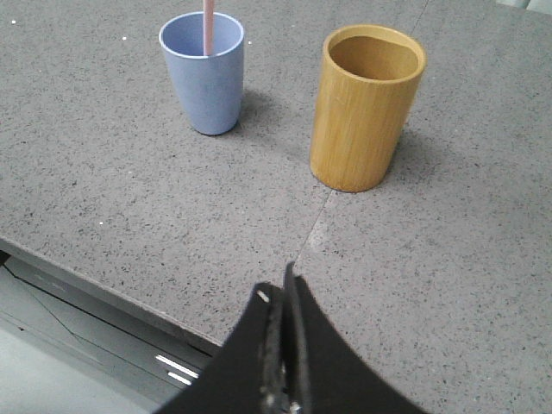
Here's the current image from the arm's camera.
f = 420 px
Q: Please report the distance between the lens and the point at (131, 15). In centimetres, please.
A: 61.8 centimetres from the camera.
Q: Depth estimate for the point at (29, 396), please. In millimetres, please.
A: It's roughly 1095 millimetres from the lens.
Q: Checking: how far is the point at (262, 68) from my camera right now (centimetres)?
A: That's 54.2 centimetres.
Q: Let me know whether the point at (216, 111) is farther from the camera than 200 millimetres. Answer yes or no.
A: yes
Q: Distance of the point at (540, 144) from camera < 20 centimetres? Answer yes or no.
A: no
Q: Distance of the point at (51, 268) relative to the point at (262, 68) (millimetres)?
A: About 335 millimetres, straight-line.
